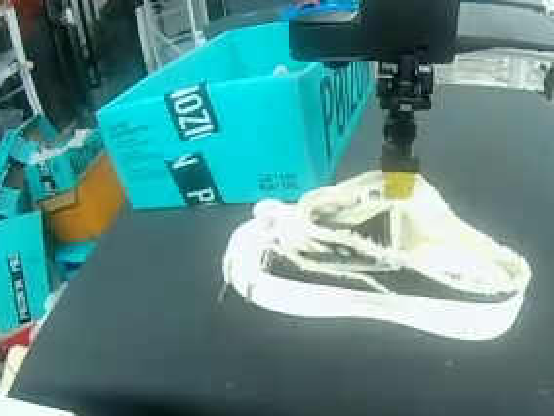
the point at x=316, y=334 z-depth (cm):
32.8
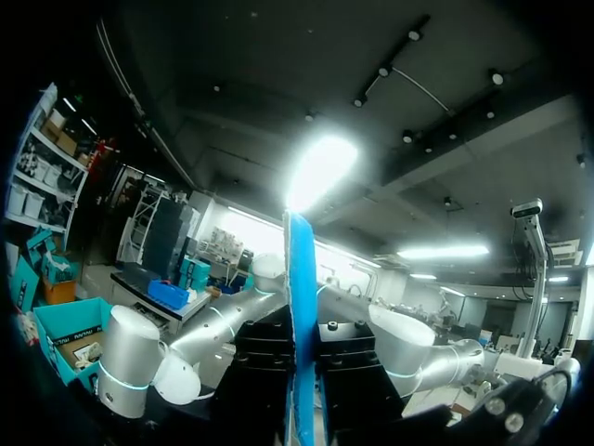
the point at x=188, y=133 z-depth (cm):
254.7
